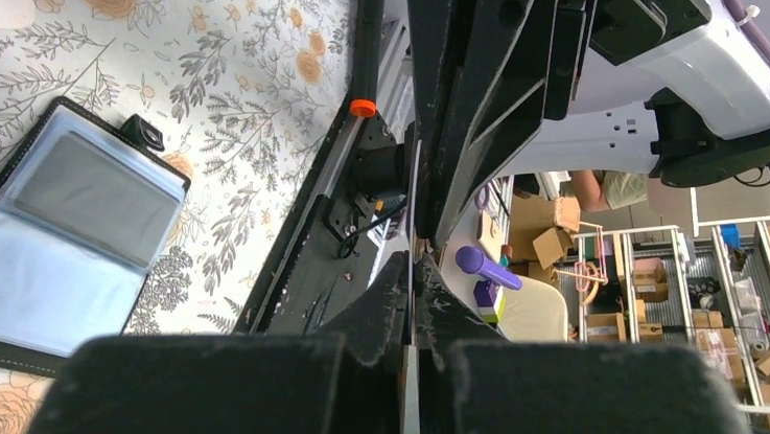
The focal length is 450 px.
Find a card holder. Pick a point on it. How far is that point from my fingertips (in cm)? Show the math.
Where the fingertips would meet: at (410, 261), depth ≈ 14.9 cm
Card holder: at (65, 249), depth ≈ 27.3 cm
Forward = object depth - fingertip depth = 27.3 - 14.9 = 12.4 cm
Right of the fingertips ≈ -21.4 cm
Down from the fingertips ≈ 0.9 cm
Straight-line distance = √(forward² + right² + down²) = √(12.4² + (-21.4)² + 0.9²) = 24.7 cm
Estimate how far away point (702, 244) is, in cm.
417.7
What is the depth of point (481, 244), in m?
0.906
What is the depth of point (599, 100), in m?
0.826
